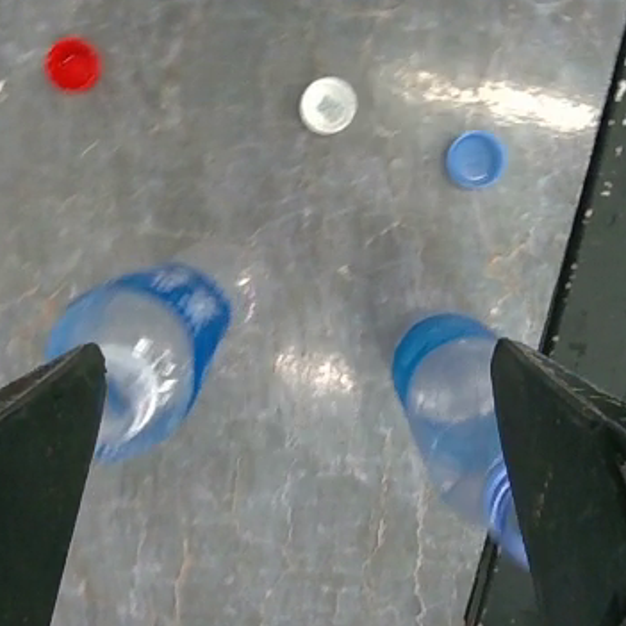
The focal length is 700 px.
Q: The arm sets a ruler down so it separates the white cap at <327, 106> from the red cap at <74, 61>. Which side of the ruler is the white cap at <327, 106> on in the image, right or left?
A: Right.
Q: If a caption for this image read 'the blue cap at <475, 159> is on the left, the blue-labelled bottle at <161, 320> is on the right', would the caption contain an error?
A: Yes.
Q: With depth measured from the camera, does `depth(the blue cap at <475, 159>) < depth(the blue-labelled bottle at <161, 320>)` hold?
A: No.
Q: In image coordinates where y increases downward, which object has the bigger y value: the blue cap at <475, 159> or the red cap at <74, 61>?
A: The blue cap.
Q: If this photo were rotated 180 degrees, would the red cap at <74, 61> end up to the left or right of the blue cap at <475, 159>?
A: Right.
